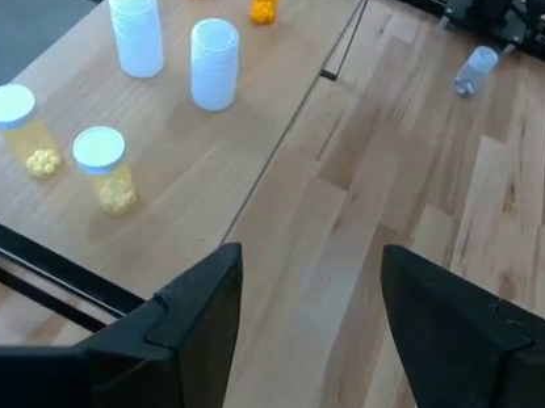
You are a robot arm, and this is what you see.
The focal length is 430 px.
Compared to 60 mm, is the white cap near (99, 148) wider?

no

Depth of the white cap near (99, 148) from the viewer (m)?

0.224 m

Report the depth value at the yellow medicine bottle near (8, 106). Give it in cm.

22.9 cm

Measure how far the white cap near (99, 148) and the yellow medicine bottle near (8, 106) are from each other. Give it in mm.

58 mm

